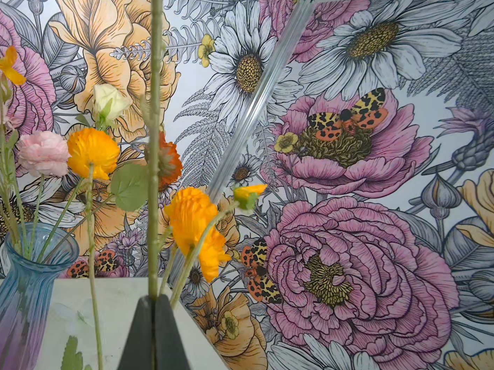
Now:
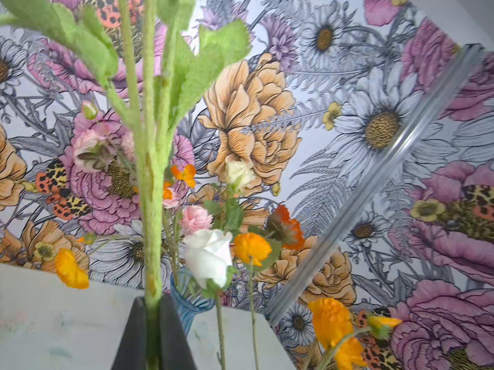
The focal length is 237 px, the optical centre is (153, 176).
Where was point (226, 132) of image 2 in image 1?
[93, 52]
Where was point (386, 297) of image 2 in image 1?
[262, 228]
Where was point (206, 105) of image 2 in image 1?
[60, 8]
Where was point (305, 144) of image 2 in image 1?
[184, 81]
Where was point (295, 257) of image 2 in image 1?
hidden
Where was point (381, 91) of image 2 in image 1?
[245, 31]
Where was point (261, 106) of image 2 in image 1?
[132, 25]
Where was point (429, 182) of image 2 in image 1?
[286, 118]
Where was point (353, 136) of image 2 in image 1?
[227, 77]
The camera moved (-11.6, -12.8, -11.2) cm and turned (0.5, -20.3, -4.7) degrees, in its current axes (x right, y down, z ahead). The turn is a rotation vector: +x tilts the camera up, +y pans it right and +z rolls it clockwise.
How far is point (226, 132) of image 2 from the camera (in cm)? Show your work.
In image 1: (93, 52)
Lens distortion: small, but non-square pixels can throw off triangulation
Depth by eye: about 60.7 cm
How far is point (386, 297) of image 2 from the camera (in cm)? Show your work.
In image 1: (262, 228)
Lens distortion: small, but non-square pixels can throw off triangulation
Depth by eye: about 64.0 cm
